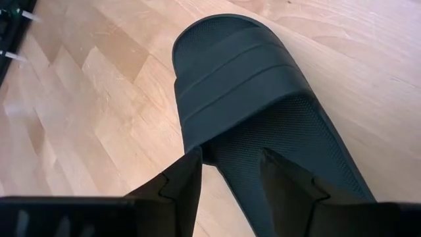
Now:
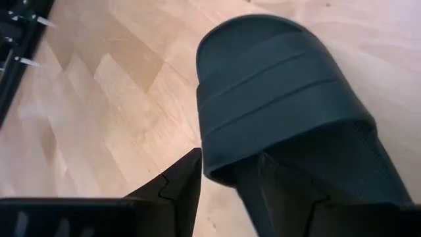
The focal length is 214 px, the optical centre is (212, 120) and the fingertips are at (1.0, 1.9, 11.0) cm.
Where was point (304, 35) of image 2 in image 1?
[261, 30]
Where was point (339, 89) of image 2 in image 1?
[285, 71]
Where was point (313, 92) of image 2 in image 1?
[265, 75]
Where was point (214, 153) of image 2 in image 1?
[192, 134]
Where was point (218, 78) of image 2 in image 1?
[192, 71]
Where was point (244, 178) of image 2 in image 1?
[222, 156]
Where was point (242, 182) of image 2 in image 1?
[221, 160]
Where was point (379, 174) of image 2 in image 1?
[329, 145]
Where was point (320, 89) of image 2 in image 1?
[270, 73]
